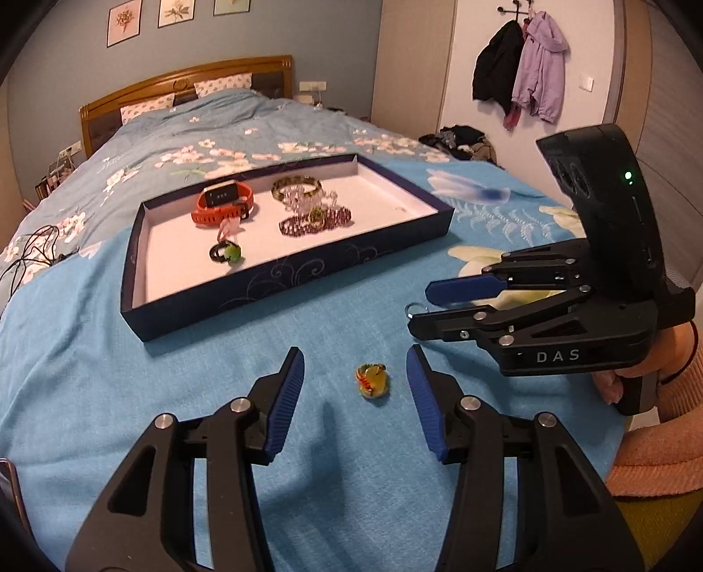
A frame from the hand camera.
How far is the point at (544, 273) from where the picture was taken?
A) 0.148 m
B) 0.257 m
Answer: A) 0.148 m
distance from camera to the point at (291, 258)?
A) 0.088 m
B) 0.177 m
Answer: B) 0.177 m
camera to the point at (332, 235) distance pls
A) 0.366 m
B) 0.535 m
C) 0.250 m
Answer: C) 0.250 m
how about the point at (349, 505), is it farther than 0.061 m from the camera
A) Yes
B) No
Answer: A) Yes
Estimate depth: the point at (179, 212).
A) 0.471 m
B) 0.143 m
C) 0.260 m
Answer: C) 0.260 m
Which one is less deep in the scene, the point at (556, 350) or the point at (204, 397)?
A) the point at (556, 350)
B) the point at (204, 397)
Answer: A) the point at (556, 350)
